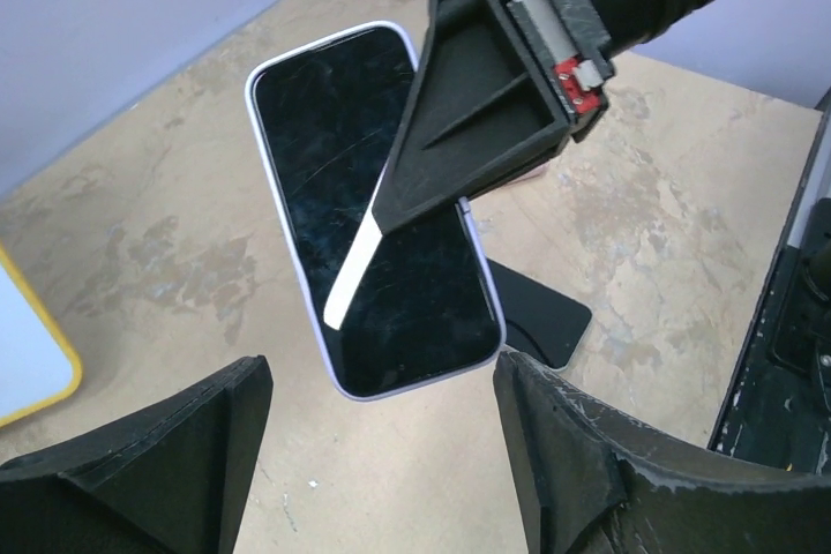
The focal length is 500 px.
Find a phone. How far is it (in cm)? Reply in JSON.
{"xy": [419, 334], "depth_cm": 20.0}
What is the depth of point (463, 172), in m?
0.193
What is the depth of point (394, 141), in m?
0.195
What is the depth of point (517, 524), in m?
0.343
